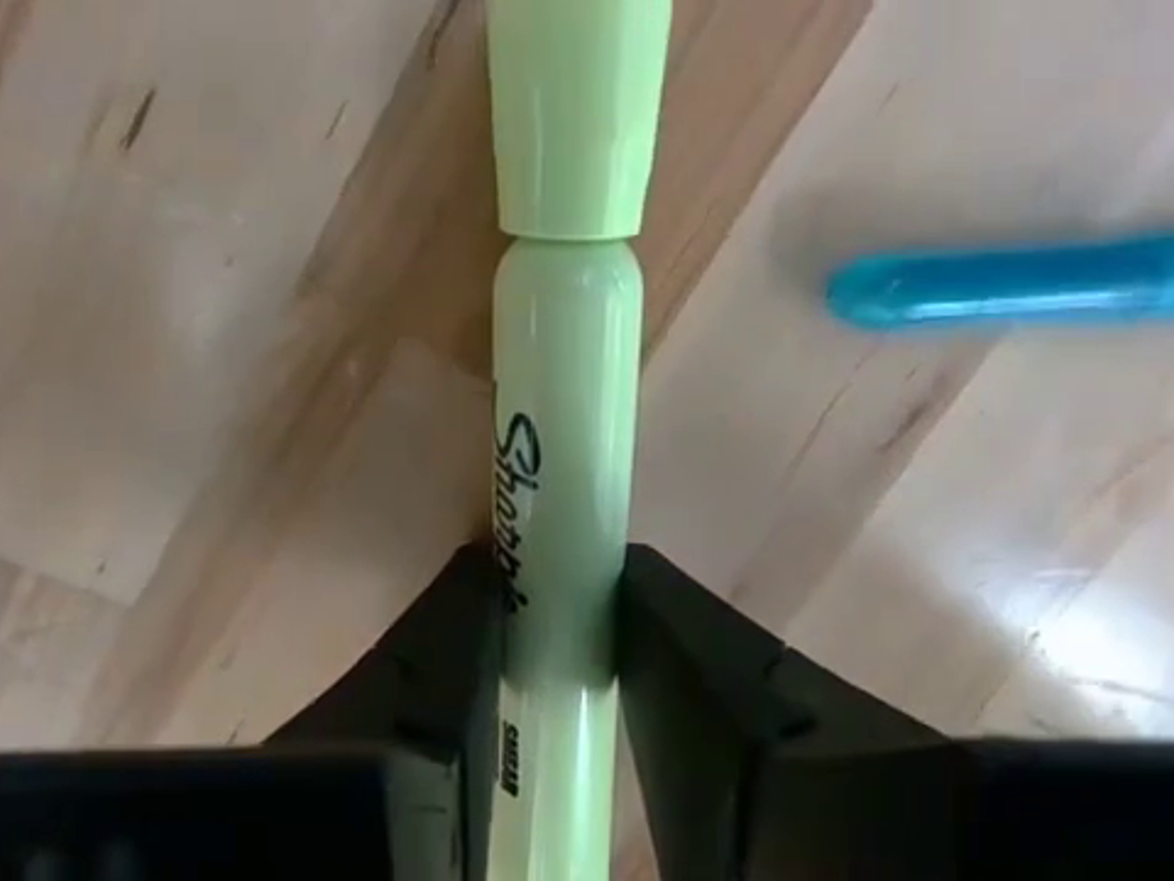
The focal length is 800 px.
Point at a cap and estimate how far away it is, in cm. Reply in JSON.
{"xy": [580, 111], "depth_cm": 7.9}
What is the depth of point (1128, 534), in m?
0.125
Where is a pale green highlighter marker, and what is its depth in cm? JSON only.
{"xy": [566, 368], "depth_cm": 8.4}
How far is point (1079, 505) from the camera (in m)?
0.122
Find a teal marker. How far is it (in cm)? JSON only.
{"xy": [1021, 277], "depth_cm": 10.0}
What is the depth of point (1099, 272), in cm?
10.1
